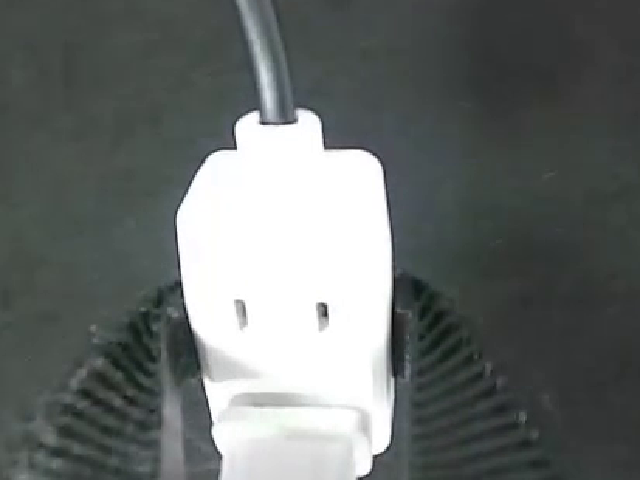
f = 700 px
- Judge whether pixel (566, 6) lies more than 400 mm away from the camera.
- nope
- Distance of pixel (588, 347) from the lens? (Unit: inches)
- about 8.5 in
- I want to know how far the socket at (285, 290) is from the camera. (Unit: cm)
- about 11.6 cm
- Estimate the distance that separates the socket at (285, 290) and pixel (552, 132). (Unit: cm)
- about 10.7 cm
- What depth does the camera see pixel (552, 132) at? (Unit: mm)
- about 189 mm
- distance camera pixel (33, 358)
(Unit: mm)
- about 218 mm
